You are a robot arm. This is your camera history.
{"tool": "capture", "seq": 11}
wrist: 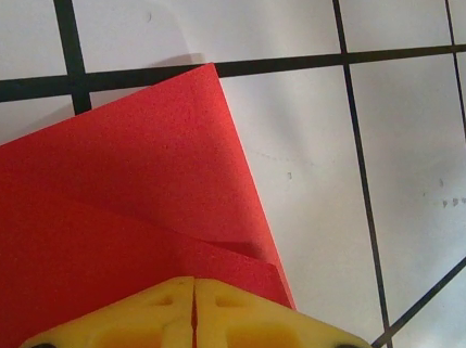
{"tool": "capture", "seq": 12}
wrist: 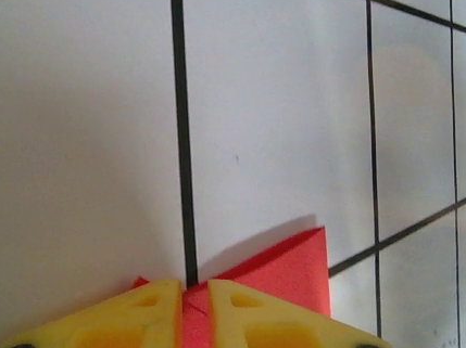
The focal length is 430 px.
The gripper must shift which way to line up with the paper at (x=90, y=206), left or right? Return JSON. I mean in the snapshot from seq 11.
{"value": "left"}

